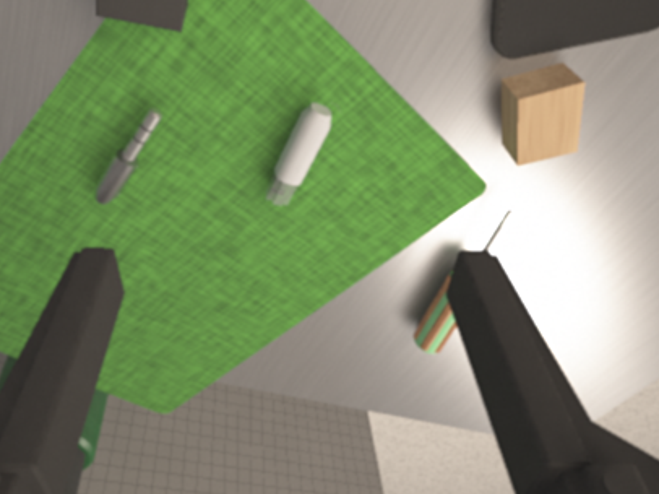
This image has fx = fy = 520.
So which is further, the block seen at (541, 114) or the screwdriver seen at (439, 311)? The screwdriver
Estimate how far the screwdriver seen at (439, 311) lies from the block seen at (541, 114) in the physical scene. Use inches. 5.5in
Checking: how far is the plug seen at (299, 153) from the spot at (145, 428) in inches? 21.0in
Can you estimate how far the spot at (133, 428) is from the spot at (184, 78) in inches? 21.4in
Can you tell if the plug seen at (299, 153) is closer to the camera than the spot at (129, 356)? Yes
